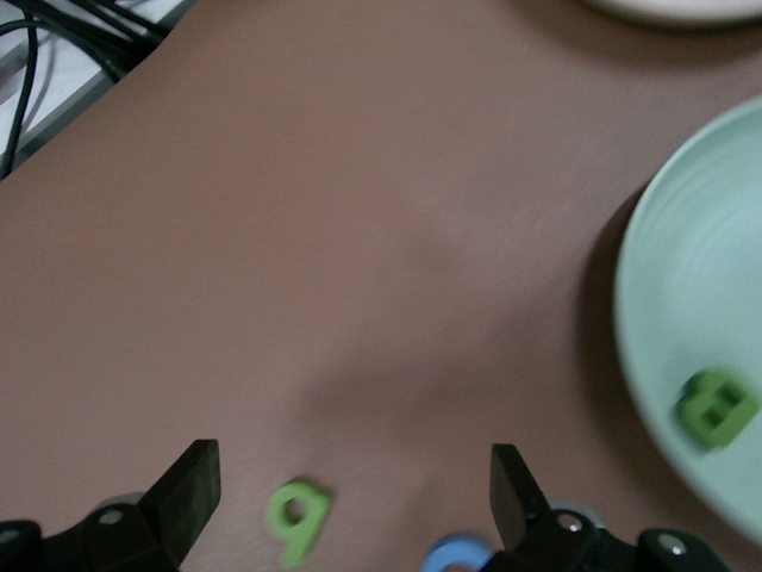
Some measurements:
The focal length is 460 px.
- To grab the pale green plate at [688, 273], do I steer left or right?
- Right.
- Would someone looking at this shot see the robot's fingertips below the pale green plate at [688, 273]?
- Yes.
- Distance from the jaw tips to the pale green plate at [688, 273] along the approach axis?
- 2 inches.
